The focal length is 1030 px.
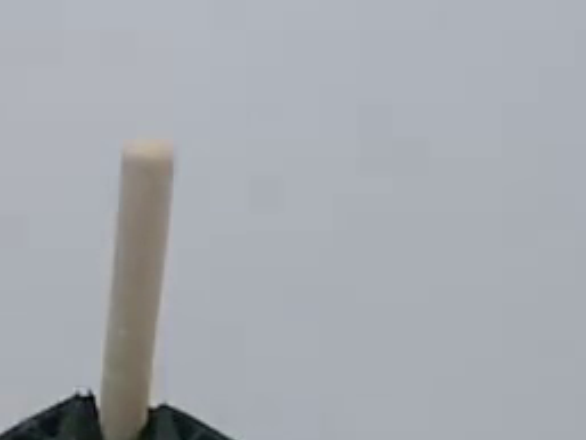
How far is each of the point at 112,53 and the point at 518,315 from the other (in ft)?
0.590

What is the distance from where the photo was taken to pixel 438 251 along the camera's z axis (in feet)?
1.248

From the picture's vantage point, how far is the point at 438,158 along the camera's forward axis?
378mm

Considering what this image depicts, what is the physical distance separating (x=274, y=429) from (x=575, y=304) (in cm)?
11.7

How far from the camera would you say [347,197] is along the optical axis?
1.263ft

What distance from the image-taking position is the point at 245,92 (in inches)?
15.34

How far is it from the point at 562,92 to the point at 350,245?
3.53 inches

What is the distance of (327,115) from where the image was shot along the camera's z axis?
1.260 ft

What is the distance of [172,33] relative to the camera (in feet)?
1.294

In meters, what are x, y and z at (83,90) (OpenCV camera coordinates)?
(-0.083, -0.052, 0.404)

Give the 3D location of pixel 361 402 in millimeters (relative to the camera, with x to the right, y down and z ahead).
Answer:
(25, 67, 389)

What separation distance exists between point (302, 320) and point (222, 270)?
0.035 metres

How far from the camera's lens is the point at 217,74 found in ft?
1.285

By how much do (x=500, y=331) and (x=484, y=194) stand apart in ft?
0.159

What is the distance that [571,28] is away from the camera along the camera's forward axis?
0.366m

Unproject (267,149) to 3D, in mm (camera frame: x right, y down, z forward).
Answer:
(-9, -27, 390)

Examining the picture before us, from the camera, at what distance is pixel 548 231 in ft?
1.221

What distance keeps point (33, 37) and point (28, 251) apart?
87mm
